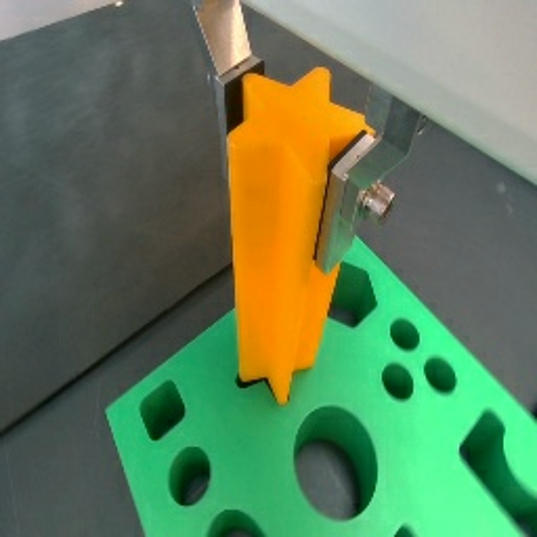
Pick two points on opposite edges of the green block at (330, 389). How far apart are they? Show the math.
Physical size: about 25.8 cm
Endpoints: (133, 389), (502, 389)
Apparent size = 502 - 133 = 369 px
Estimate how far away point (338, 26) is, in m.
0.08
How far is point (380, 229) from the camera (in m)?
0.38
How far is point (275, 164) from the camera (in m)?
0.12
